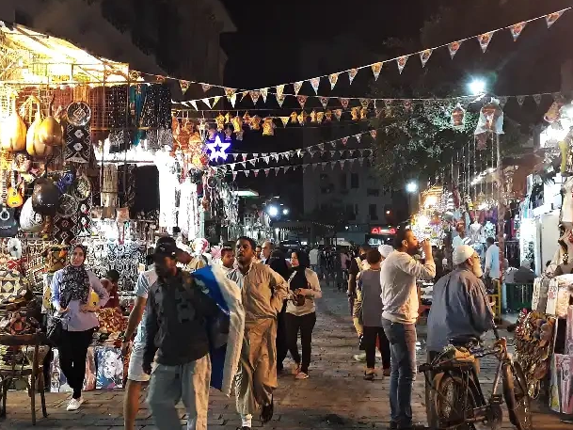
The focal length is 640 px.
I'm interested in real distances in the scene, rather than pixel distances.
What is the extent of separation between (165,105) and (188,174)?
6928 millimetres

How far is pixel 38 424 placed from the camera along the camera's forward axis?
24.0ft

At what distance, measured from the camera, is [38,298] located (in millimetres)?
9437

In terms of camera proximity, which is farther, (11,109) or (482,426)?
(11,109)

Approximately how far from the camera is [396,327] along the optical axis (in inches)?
268

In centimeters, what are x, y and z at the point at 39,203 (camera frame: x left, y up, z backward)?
(360, 17, -952)

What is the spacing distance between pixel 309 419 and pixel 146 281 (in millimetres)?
2466

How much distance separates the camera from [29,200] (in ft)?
32.4

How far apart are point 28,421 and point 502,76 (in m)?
22.0

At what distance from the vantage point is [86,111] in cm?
986

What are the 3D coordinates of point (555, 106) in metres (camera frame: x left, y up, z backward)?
(-4.44, 1.78, -10.42)

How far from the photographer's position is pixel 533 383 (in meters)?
7.91

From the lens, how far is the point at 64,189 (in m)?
10.2

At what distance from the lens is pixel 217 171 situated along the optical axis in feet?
71.4

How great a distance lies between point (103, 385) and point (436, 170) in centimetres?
2088

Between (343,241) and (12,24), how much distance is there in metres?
43.4

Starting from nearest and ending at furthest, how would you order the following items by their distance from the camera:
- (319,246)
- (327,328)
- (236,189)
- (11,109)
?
(11,109), (327,328), (236,189), (319,246)

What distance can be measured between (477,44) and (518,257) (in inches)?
380

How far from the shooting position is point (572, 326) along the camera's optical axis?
739cm

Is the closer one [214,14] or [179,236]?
[179,236]

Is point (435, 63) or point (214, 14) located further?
point (214, 14)

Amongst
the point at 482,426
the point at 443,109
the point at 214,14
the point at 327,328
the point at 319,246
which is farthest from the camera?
the point at 319,246

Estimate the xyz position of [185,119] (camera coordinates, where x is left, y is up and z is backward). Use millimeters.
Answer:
(2497, 2363, -16046)
